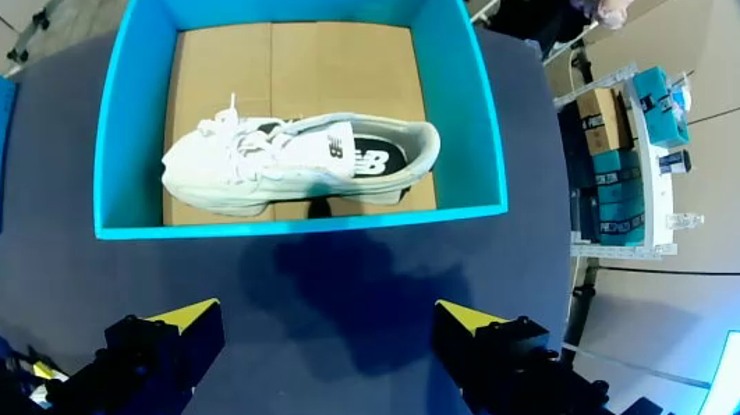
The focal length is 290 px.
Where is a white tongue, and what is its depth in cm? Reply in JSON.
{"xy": [326, 148], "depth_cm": 25.6}
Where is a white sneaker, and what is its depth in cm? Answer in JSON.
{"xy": [233, 166], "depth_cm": 26.1}
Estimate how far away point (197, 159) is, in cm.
26.9
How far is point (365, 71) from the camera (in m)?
0.378
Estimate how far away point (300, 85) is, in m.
0.364
